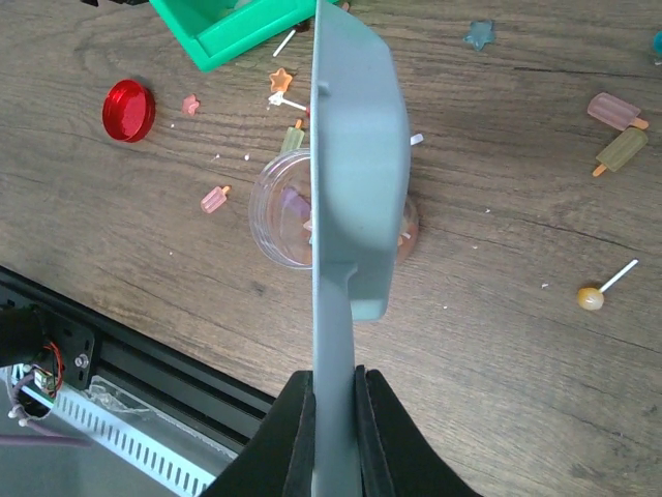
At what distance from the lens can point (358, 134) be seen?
92 millimetres

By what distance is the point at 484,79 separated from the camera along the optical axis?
0.956 feet

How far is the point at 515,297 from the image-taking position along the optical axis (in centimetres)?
28.0

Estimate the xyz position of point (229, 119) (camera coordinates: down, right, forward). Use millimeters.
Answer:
(-122, -94, 381)

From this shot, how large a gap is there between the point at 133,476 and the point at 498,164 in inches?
18.07

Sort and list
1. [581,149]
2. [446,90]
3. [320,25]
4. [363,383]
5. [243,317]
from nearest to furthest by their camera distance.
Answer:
1. [363,383]
2. [320,25]
3. [581,149]
4. [446,90]
5. [243,317]

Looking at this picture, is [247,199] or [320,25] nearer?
[320,25]

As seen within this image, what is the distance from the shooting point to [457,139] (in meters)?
0.298

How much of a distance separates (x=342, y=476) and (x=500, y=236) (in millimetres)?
248

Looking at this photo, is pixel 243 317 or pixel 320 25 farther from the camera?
pixel 243 317

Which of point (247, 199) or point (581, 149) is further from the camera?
point (247, 199)

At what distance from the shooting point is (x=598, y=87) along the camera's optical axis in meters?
0.263

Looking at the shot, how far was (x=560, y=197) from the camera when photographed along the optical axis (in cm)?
27.0

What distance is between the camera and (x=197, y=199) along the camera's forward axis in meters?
0.394

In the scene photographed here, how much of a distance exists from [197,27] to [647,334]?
0.409 m

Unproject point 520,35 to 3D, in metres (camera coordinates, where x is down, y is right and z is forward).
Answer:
(-0.150, 0.136, 0.282)

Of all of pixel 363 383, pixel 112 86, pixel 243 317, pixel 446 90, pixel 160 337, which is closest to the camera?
pixel 363 383

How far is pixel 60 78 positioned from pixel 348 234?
21.33 inches

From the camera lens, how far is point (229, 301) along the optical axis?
37.6cm

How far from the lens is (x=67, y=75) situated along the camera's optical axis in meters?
0.476

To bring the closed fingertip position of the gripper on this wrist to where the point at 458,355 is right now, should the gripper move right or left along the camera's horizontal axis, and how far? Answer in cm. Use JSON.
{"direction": "right", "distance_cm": 9.3}

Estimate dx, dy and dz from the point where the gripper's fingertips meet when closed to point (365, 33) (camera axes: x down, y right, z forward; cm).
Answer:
(-9.7, 0.9, 2.2)

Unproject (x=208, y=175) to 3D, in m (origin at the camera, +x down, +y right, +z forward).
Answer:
(-0.070, -0.116, 0.389)

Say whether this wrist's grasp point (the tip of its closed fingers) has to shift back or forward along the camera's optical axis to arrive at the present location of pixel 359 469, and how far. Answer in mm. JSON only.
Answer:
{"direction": "back", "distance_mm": 21}

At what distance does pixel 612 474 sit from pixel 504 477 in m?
0.065

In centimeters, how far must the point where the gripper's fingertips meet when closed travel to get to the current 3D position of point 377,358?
23.3
